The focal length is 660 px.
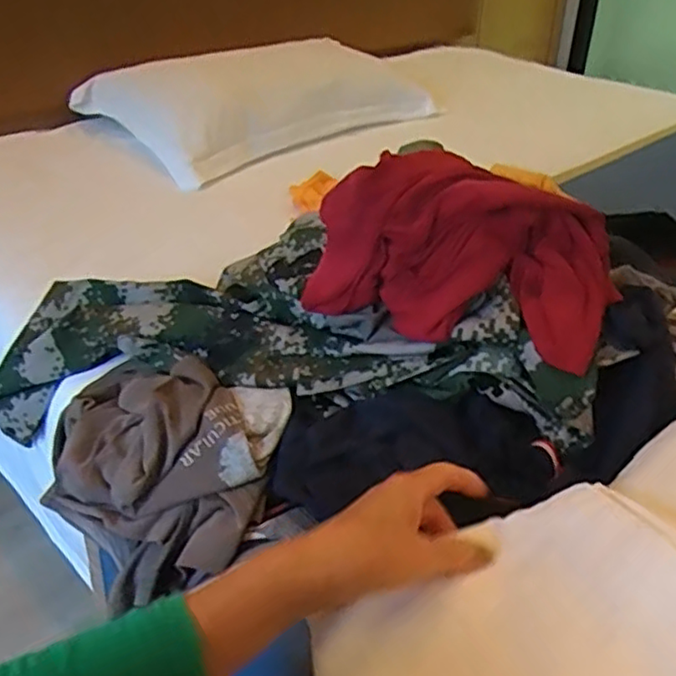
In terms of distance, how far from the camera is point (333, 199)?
65.6 cm

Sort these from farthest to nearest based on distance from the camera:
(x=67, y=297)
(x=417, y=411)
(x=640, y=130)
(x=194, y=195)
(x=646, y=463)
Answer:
(x=640, y=130), (x=194, y=195), (x=67, y=297), (x=417, y=411), (x=646, y=463)

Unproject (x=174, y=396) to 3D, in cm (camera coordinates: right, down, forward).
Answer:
(-15.9, 5.6, 64.3)

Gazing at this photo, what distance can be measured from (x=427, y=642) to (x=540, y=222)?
37.7 centimetres

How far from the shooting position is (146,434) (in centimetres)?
61.9

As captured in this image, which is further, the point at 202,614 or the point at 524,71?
the point at 524,71

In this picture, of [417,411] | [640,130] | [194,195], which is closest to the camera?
[417,411]

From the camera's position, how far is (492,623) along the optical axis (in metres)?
0.38

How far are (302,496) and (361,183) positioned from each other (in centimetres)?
29.3

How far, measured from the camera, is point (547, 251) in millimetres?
596

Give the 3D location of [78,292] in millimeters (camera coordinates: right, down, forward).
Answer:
(-323, -57, 824)

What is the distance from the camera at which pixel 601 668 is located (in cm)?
33.5

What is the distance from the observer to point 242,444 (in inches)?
23.21

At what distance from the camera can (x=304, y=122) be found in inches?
54.93

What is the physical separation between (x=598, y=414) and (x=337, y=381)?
239 mm

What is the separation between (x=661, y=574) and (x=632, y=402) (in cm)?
23.5

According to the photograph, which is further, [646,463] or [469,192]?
[469,192]

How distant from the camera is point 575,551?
1.336ft

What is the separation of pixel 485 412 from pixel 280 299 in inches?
10.31

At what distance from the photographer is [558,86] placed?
160.2 centimetres

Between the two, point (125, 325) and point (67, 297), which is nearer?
point (125, 325)

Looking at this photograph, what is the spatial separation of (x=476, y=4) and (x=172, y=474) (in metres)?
1.97

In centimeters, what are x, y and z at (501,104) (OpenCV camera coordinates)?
(40.0, -57.2, 162.2)
